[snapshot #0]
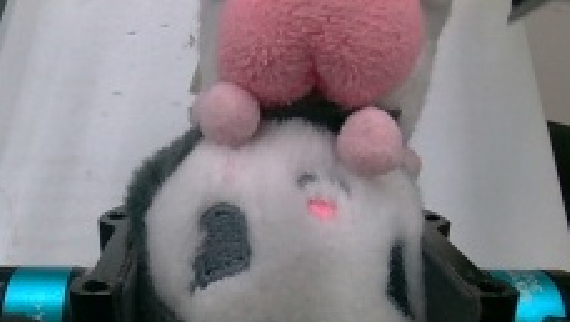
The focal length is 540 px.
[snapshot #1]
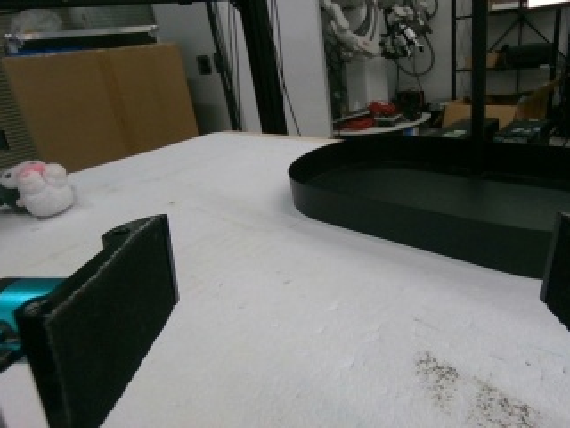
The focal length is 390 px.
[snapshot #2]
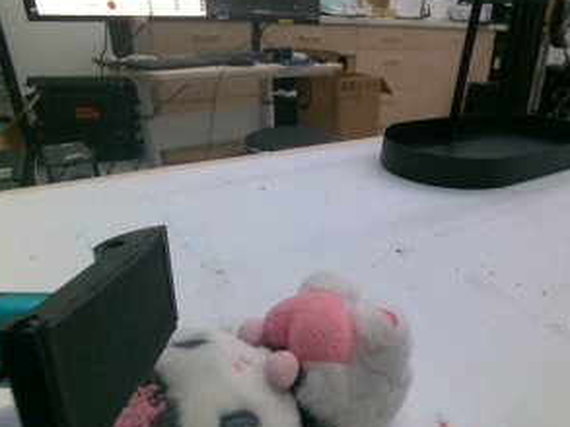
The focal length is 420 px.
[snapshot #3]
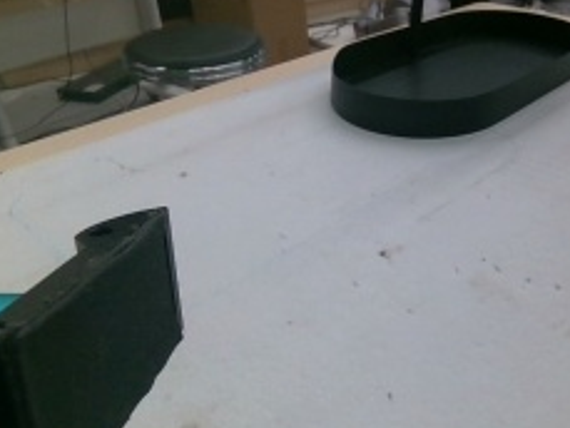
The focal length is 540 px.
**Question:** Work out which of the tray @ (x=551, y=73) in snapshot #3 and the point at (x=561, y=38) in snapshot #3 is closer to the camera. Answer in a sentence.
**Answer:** Of the two, the tray @ (x=551, y=73) in snapshot #3 and the point at (x=561, y=38) in snapshot #3, the one nearest the camera is the tray @ (x=551, y=73) in snapshot #3.

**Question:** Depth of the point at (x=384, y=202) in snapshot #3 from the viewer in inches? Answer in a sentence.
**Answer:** The depth of the point at (x=384, y=202) in snapshot #3 is 12.6 inches.

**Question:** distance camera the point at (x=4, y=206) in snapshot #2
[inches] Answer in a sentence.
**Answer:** From where the picture was taken, the point at (x=4, y=206) in snapshot #2 is about 13.9 inches away.

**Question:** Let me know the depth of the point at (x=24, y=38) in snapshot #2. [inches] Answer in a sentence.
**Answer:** The point at (x=24, y=38) in snapshot #2 is at a depth of 102.7 inches.

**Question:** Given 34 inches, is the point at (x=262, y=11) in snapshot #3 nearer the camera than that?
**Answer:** no

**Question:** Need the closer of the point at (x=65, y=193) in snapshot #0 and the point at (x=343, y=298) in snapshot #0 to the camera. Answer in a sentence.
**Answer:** Checking the point at (x=65, y=193) in snapshot #0 against the point at (x=343, y=298) in snapshot #0, the one with less depth is the point at (x=343, y=298) in snapshot #0.

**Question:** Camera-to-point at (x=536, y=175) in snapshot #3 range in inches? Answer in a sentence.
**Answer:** The picture puts the point at (x=536, y=175) in snapshot #3 at a depth of 13.1 inches.

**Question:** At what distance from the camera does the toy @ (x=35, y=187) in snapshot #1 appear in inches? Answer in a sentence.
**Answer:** The picture puts the toy @ (x=35, y=187) in snapshot #1 at a depth of 17.0 inches.

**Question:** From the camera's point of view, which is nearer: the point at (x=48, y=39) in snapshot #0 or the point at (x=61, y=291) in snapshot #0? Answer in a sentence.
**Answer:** Checking the point at (x=48, y=39) in snapshot #0 against the point at (x=61, y=291) in snapshot #0, the one with less depth is the point at (x=61, y=291) in snapshot #0.

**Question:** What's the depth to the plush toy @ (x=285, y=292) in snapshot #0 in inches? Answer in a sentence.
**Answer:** The z-distance from the camera to the plush toy @ (x=285, y=292) in snapshot #0 is 2.9 inches.

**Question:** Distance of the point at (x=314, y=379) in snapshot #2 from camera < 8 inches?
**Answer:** yes

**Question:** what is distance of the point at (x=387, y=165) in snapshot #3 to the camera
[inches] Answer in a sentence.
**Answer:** The point at (x=387, y=165) in snapshot #3 lies at roughly 14.1 inches from the camera.

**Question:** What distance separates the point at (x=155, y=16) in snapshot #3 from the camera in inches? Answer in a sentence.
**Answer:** The depth of the point at (x=155, y=16) in snapshot #3 is 71.4 inches.

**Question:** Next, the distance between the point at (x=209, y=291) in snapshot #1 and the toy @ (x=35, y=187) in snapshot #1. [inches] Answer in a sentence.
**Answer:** In the real scene, the point at (x=209, y=291) in snapshot #1 and the toy @ (x=35, y=187) in snapshot #1 are separated by 11.8 inches, point to point.

